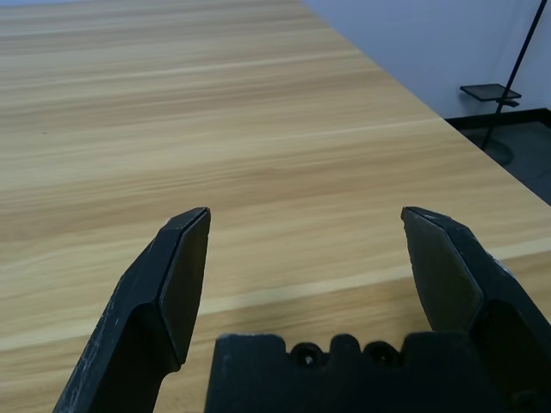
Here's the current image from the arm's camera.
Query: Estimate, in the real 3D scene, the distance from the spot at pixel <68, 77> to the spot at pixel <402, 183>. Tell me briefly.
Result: They're about 0.442 m apart.
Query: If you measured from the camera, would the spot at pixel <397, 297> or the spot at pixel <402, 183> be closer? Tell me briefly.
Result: The spot at pixel <397, 297> is closer to the camera.
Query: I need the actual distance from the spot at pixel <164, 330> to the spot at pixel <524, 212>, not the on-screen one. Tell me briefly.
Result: 0.235 m
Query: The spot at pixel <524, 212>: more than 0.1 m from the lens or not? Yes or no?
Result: yes
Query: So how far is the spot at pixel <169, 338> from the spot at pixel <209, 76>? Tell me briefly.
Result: My estimate is 0.407 m.
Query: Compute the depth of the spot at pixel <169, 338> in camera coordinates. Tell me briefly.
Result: It's 0.085 m away.
